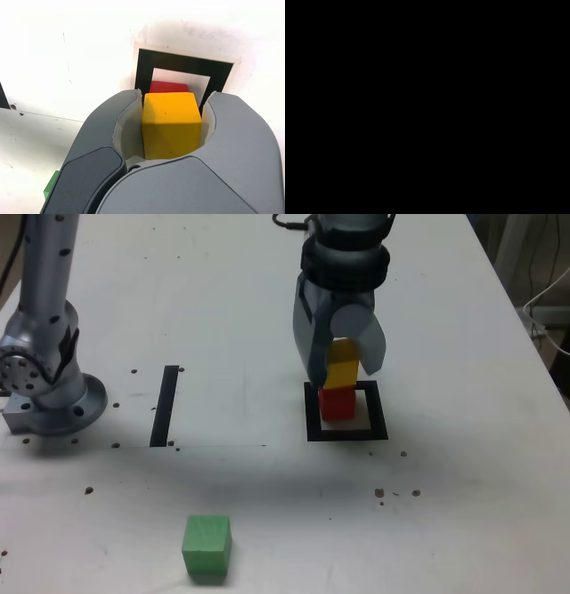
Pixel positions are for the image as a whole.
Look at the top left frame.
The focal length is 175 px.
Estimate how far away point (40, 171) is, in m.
0.314
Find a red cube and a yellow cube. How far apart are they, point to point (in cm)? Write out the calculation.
Red cube: pixel (168, 86), depth ≈ 18.7 cm
Yellow cube: pixel (171, 124), depth ≈ 11.7 cm
Gap in the image plane ≈ 3.5 cm
Depth gap = 18.7 − 11.7 = 7.0 cm
Distance = √(gap in the image plane² + depth gap²) = √(3.5² + 7.0²) = 7.8 cm
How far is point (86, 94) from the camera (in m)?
0.214
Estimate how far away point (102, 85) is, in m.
0.204
